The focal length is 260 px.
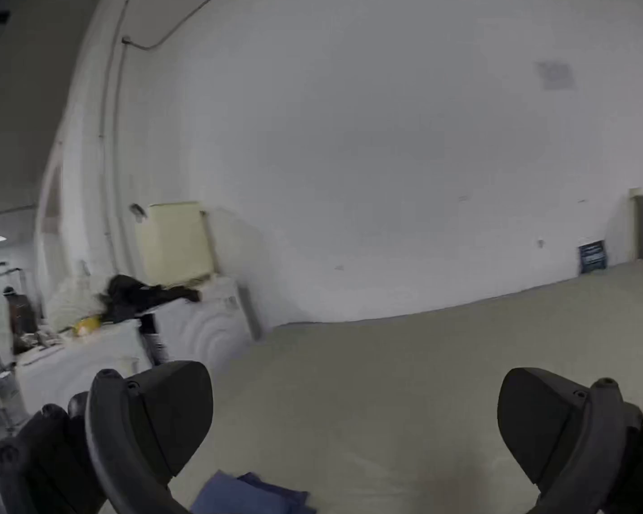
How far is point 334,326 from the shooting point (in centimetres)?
120.2

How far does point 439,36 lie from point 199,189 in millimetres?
1671

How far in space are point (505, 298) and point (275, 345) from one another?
41.39 inches

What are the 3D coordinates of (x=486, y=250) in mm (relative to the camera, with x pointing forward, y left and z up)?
(973, -726, 22)

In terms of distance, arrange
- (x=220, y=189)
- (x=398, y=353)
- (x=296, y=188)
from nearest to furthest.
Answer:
(x=398, y=353), (x=296, y=188), (x=220, y=189)

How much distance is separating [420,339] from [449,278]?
37.4 cm

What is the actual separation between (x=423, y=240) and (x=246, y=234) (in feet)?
3.215

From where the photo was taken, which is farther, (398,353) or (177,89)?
(177,89)

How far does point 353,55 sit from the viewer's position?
1017 millimetres

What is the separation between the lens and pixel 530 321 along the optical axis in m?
0.650

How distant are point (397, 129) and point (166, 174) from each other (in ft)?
5.553

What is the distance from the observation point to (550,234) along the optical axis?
83.2 cm

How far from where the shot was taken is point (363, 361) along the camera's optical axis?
0.818 meters

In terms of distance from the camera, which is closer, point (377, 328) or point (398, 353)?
point (398, 353)

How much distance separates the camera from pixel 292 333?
1.247 meters

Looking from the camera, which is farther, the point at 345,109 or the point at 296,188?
the point at 296,188

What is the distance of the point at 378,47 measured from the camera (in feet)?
3.144

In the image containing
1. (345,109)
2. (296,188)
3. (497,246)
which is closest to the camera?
(497,246)

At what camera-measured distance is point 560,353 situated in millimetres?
442

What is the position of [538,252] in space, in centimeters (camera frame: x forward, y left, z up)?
(86.9, -97.5, 1.2)

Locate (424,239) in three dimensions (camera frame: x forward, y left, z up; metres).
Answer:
(1.078, -0.462, 0.077)

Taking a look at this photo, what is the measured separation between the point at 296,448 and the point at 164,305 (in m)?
0.793

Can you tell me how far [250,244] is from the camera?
57.86 inches
